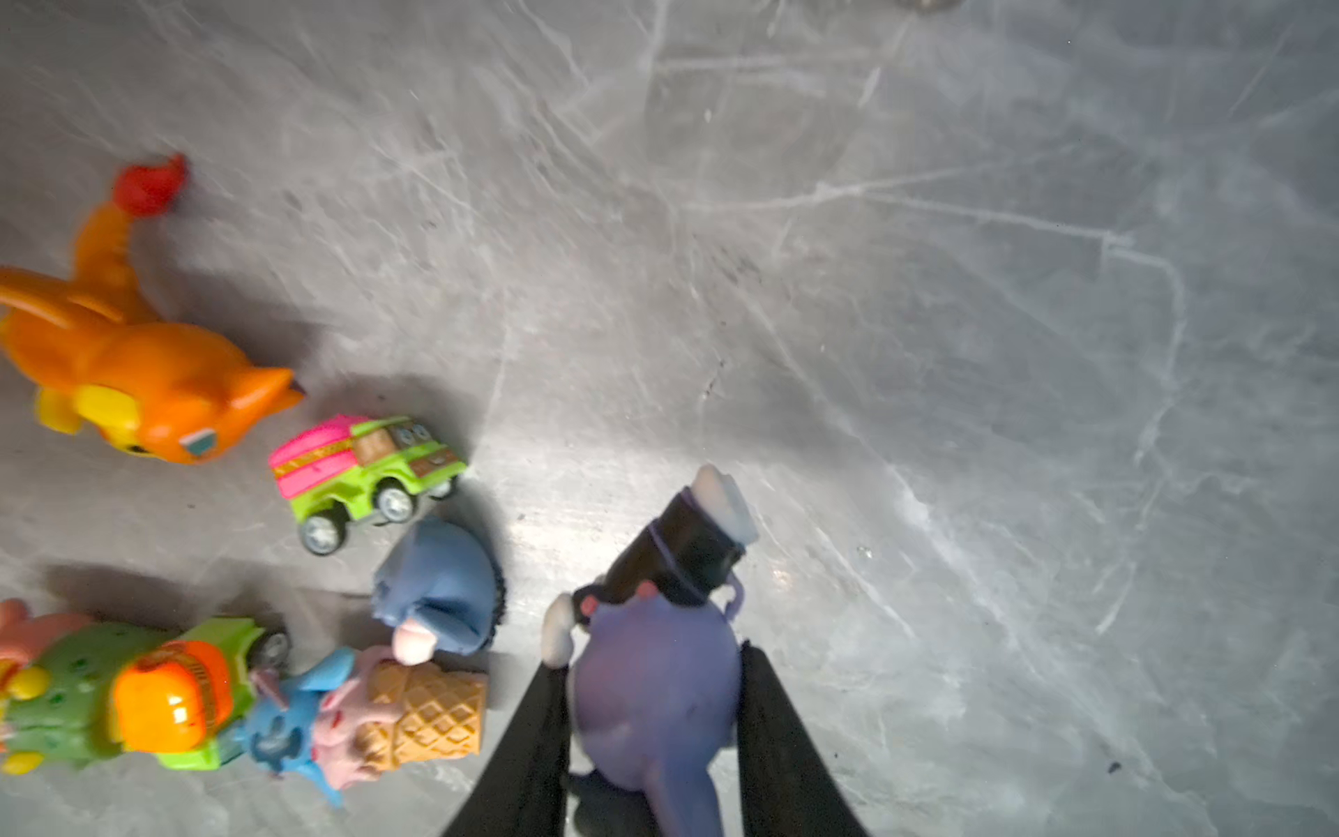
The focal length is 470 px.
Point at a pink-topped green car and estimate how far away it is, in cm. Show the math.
Position in the image: (360, 466)
Edges: (346, 415), (391, 522)
Span in pixels = √((391 - 346)² + (522 - 415)²) = 116 px
Physical span ≈ 3.6 cm
Distance = focal length · physical span / span in pixels = 470 · 3.6 / 116 = 14.6 cm
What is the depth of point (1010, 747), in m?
0.179
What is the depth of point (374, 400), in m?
0.165
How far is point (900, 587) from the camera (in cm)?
17.0
